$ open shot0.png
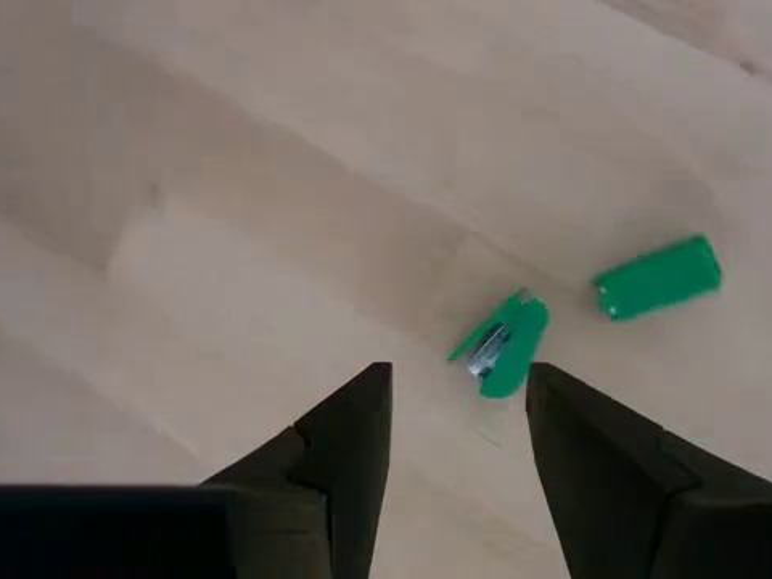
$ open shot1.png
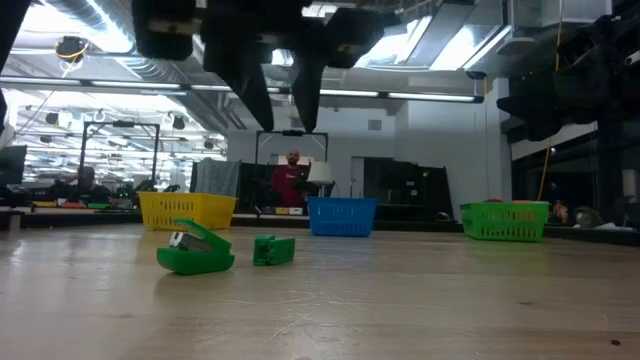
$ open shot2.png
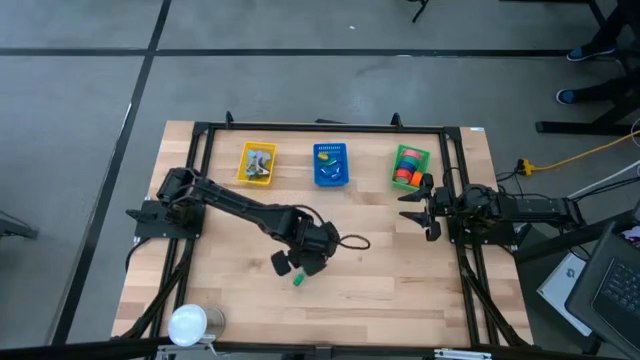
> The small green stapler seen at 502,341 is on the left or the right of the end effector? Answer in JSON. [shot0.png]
{"result": "right"}
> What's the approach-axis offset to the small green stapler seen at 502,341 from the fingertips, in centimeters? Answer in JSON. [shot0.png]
{"result_cm": 8.0}
